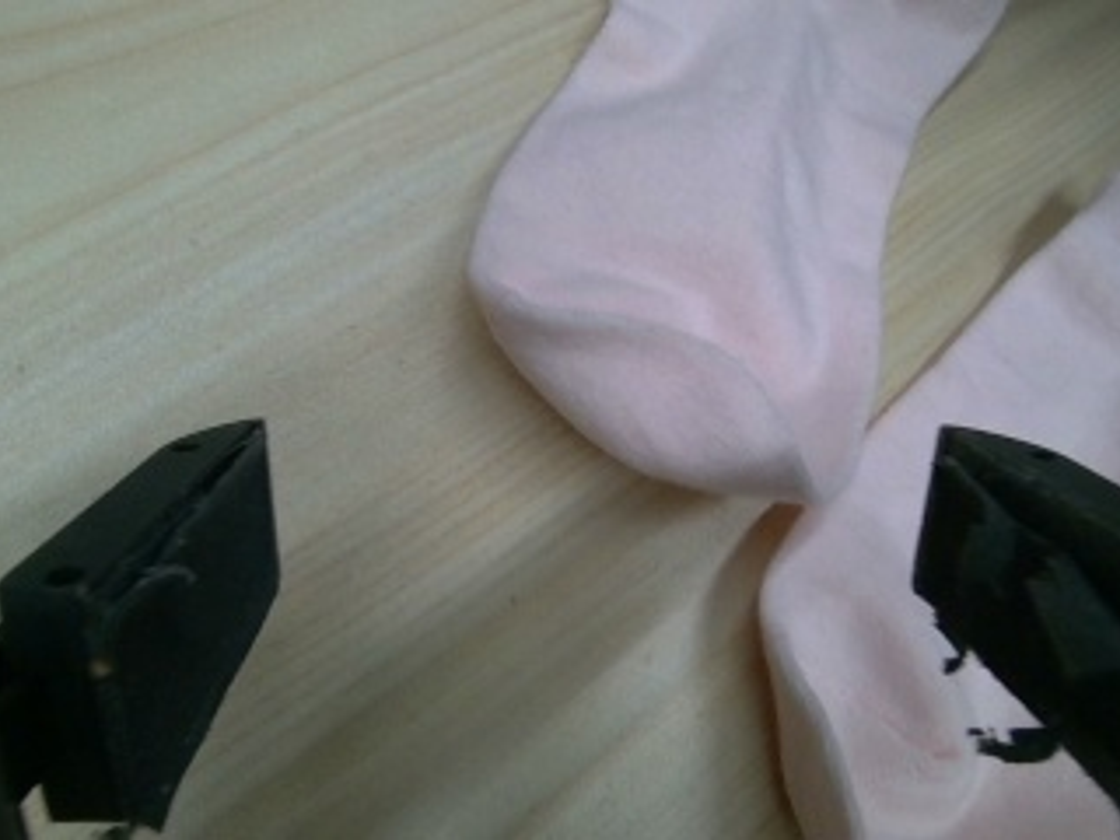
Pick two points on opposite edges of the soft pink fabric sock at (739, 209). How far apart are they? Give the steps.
Physical span ≈ 8.0 cm
Edges: (527, 140), (880, 255)
Span in pixels = sqrt((880 - 527)^2 + (255 - 140)^2) = 371 px
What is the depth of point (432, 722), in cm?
11.6
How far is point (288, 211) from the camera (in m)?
0.13
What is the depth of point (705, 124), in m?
0.15
